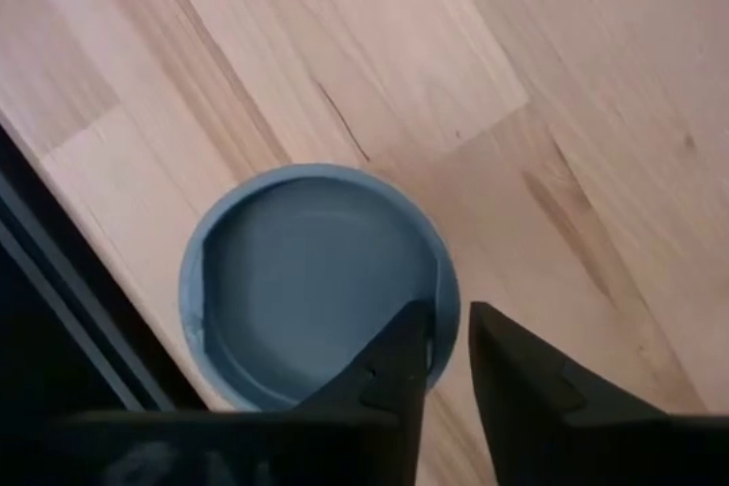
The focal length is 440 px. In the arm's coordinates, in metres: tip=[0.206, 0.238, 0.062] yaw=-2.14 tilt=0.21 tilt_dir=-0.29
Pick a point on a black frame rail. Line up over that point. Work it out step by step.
Black frame rail: at (62, 311)
Going straight down, the gripper lands at: (453, 318)
Error right in the image ~ -0.169 m
Error up in the image ~ -0.024 m
Image right, in the arm's axes = (cos(yaw), sin(yaw)) = (cos(-2.14), sin(-2.14)) = (-0.539, -0.842)
Image up, in the arm's axes = (-sin(yaw), cos(yaw)) = (0.842, -0.539)
Move = error right * image right + error up * image up = -0.169 * (-0.539, -0.842) + (-0.024) * (0.842, -0.539) = (0.071, 0.155) m
New position = tip + move = (0.206, 0.238) + (0.071, 0.155) = (0.277, 0.393) m
Length of the move = sqrt(0.071**2 + 0.155**2) = 0.170 m
Lined up to begin with (within 0.02 m)? 0.170 >= 0.02, so no
